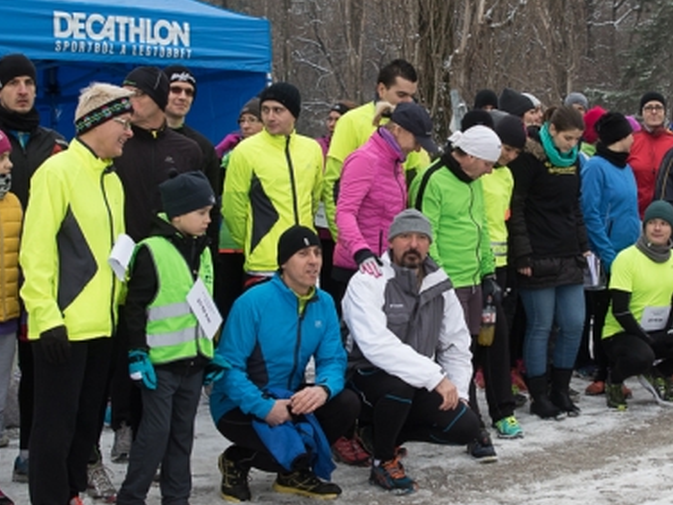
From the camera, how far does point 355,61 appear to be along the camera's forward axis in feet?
77.8

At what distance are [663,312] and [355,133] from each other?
250 centimetres

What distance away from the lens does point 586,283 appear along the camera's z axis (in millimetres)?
7667

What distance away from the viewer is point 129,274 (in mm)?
5044

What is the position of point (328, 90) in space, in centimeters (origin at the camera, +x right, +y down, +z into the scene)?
(-25, -532, 3544)

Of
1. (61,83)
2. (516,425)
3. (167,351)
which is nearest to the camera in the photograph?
(167,351)

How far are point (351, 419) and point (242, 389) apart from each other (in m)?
0.65

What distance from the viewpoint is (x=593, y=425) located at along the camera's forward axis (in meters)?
7.00

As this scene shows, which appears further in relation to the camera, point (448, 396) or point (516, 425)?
point (516, 425)

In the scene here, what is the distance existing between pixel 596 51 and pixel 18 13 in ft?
99.8

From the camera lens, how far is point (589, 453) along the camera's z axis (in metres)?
6.30

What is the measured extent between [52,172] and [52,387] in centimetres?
96

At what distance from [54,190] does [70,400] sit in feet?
3.10

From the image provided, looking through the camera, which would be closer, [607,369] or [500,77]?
[607,369]

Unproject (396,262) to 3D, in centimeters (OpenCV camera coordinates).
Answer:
(33, 5, 597)

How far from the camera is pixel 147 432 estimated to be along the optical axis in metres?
5.07

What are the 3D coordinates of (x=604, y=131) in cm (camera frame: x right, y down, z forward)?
(194, -88, 765)

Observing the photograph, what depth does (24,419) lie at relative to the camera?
5.87 metres

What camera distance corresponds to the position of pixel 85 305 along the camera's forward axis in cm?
497

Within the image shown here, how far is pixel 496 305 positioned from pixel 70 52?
4.21 m

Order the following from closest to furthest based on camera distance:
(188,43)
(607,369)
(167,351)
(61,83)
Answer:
(167,351) → (607,369) → (188,43) → (61,83)

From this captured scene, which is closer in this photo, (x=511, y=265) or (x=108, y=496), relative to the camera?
(x=108, y=496)

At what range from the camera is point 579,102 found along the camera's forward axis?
946 centimetres
